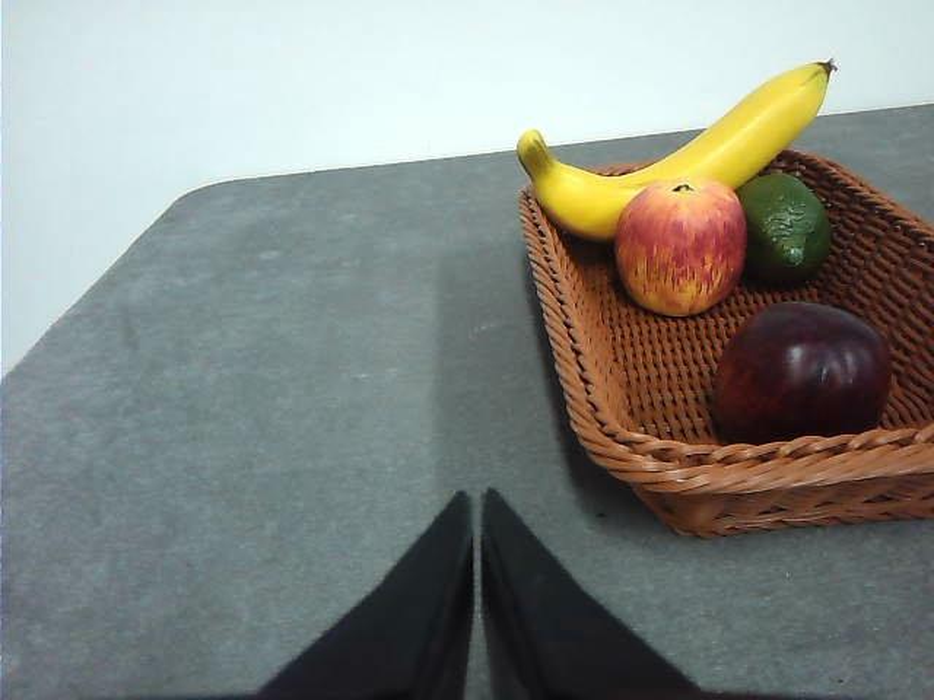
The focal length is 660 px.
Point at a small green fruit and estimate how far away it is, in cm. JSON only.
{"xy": [785, 225], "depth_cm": 35.7}
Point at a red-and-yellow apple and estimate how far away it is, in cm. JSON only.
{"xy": [680, 247], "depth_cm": 33.8}
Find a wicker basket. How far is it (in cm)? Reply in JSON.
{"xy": [728, 474], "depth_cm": 20.4}
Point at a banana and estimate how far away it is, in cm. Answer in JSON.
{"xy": [691, 149], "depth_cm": 40.2}
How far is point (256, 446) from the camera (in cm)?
32.7
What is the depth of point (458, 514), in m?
0.11
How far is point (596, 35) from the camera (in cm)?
64.8
